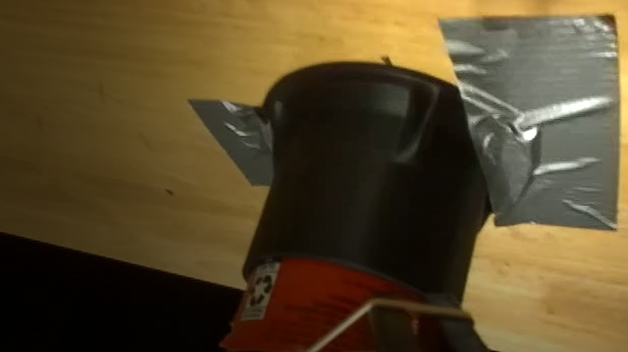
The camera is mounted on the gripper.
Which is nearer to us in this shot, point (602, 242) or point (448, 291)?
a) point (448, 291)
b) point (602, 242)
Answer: a) point (448, 291)
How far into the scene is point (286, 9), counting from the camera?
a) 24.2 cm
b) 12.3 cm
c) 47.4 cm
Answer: a) 24.2 cm
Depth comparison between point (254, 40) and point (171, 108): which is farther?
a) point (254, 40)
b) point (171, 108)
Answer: b) point (171, 108)
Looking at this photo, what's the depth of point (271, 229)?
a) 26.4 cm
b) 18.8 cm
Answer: a) 26.4 cm
